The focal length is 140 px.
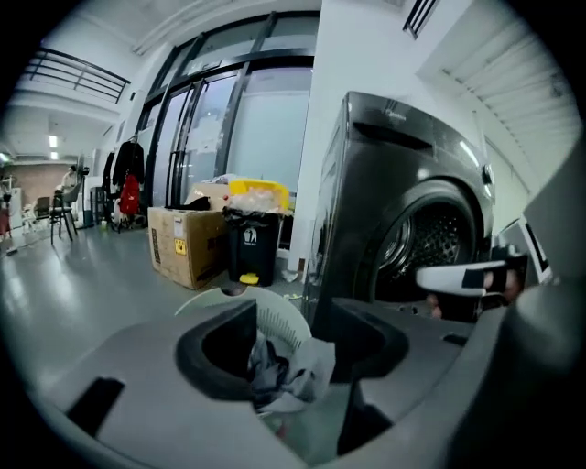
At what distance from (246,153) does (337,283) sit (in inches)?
65.66

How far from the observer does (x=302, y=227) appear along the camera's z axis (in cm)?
113.5

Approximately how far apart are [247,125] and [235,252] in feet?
4.95

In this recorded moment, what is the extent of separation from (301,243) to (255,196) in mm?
560

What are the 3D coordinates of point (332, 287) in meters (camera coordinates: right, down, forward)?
(0.080, 0.116, 0.277)

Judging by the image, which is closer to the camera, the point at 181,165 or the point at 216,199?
the point at 216,199

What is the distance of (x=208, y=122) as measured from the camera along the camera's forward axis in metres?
1.36

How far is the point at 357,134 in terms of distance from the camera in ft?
0.70

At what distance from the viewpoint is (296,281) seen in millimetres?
1058

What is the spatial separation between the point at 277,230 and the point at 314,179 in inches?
20.79

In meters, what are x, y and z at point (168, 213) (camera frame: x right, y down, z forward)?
(-0.747, -0.112, 0.641)

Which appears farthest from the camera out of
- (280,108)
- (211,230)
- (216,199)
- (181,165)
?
(181,165)

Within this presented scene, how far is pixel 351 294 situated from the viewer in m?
0.27

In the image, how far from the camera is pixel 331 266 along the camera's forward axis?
0.27 meters

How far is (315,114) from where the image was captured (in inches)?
37.40

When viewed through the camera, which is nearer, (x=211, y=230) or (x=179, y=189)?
(x=211, y=230)

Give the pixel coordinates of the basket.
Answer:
(280, 320)

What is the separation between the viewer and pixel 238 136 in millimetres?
1389
